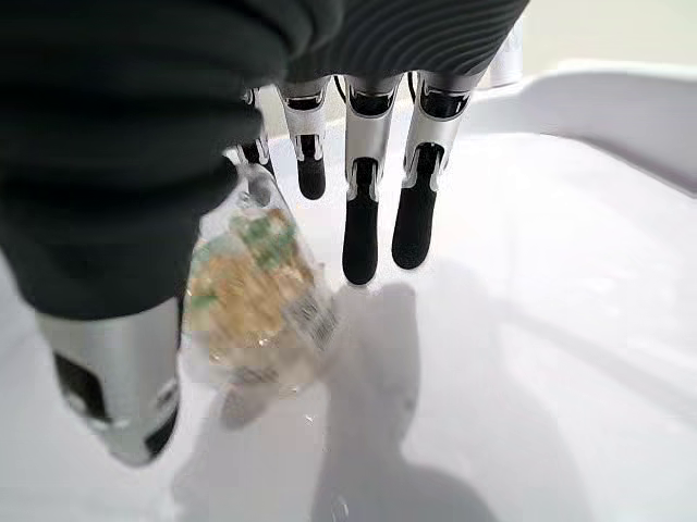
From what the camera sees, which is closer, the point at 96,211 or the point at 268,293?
the point at 96,211

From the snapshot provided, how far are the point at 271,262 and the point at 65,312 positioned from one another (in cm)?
4.9

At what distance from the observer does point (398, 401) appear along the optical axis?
12.0 cm

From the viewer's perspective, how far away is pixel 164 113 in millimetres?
31

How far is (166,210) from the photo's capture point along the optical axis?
3.6 cm

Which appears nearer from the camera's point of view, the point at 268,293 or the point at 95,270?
the point at 95,270

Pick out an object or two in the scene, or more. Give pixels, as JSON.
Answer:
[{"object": "bottle", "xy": [255, 298]}]

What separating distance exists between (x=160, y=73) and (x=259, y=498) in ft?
0.392

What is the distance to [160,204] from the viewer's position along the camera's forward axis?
0.116 feet

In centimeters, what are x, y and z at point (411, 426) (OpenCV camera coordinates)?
(2.2, 5.4, 11.2)

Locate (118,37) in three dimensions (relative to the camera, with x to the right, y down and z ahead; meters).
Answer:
(-0.018, -0.018, 0.027)

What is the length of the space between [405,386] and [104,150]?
11.9 cm

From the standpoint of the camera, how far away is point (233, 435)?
0.129 meters

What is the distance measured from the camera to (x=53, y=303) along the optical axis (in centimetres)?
3.8

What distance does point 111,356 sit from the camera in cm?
4.3

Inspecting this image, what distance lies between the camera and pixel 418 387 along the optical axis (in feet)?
0.403
